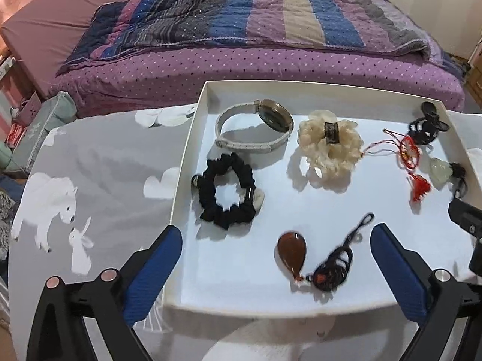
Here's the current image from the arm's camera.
| sensor-to-grey tablecloth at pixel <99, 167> distance | 22.0 centimetres. |
| camera-nearest of the brown teardrop pendant and the white-strapped watch | The brown teardrop pendant. |
| distant one of the black scrunchie at pixel <226, 194>, the striped quilt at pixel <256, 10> | The striped quilt. |
| the brown teardrop pendant width estimate | 2.4 centimetres. |
| front-most of the cream scrunchie at pixel <329, 149>, the white tray | The white tray. |
| Distance (the white-strapped watch at pixel <254, 134>, the white tray at pixel <185, 164>) | 8.8 centimetres. |
